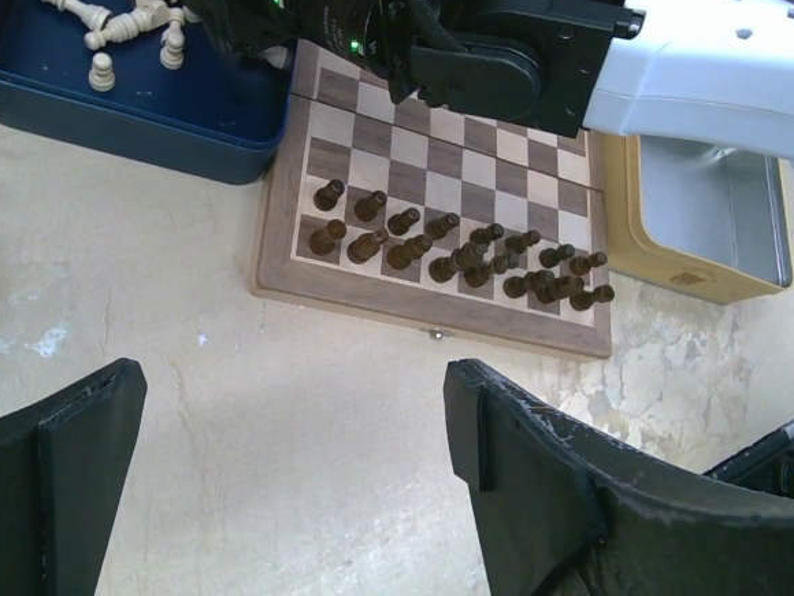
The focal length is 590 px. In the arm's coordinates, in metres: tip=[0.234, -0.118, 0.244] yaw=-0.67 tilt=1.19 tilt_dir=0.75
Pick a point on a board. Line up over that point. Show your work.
Board: at (453, 158)
Spot straight below the gripper: (182, 434)
Gap right in the image ≈ 0.184 m
Gap up in the image ≈ 0.208 m
Image right, in the arm's axes = (cos(yaw), sin(yaw)) = (cos(-0.67), sin(-0.67)) = (0.784, -0.621)
Image up, in the arm's axes = (-sin(yaw), cos(yaw)) = (0.621, 0.784)
Move = gap right * image right + gap up * image up = 0.184 * (0.784, -0.621) + 0.208 * (0.621, 0.784) = (0.273, 0.049) m
Goal = tip + move = (0.234, -0.118) + (0.273, 0.049) = (0.507, -0.069) m
Length of the move = sqrt(0.273^2 + 0.049^2) = 0.277 m
Lined up already (within 0.02 m)? 0.277 >= 0.02, so no
